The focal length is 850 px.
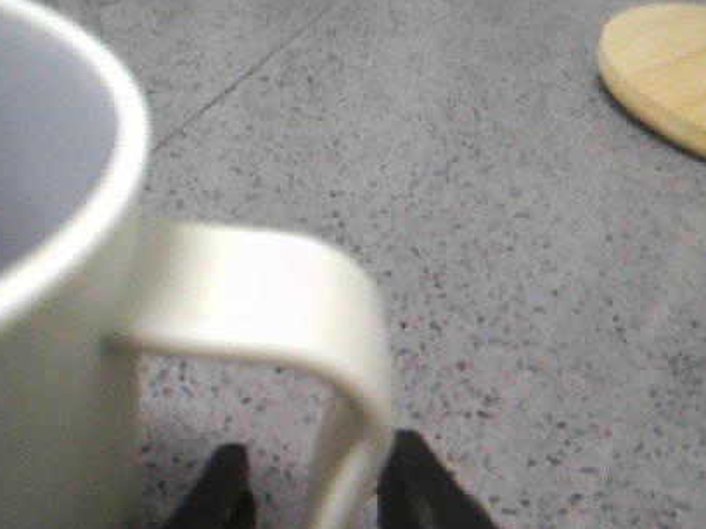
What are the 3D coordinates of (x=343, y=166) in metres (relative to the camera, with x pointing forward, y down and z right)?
(0.258, -0.030, -0.003)

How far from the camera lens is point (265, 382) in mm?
182

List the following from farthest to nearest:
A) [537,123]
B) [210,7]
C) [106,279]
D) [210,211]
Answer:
1. [210,7]
2. [537,123]
3. [210,211]
4. [106,279]

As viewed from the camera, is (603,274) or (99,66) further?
(603,274)

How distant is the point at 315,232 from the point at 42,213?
0.133 meters

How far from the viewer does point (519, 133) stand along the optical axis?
0.292 meters

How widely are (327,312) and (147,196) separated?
0.169m

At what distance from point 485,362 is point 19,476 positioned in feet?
0.480

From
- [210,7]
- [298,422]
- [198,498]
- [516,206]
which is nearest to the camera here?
[198,498]

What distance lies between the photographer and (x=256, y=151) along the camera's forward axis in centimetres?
25.8

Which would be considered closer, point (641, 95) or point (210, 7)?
point (641, 95)

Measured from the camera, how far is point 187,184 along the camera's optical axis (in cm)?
23.8

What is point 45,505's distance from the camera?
0.220 ft

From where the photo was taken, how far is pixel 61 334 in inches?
2.33

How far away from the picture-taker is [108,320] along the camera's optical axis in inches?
2.56

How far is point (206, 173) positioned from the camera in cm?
24.5

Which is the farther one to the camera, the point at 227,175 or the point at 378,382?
the point at 227,175

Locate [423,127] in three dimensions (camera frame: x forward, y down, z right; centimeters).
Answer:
(28.6, -4.6, 2.3)

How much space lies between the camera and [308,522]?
99 mm

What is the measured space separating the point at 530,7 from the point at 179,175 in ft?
0.717

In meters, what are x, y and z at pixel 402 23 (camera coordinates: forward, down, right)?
(0.359, -0.101, 0.020)

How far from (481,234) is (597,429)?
71 millimetres
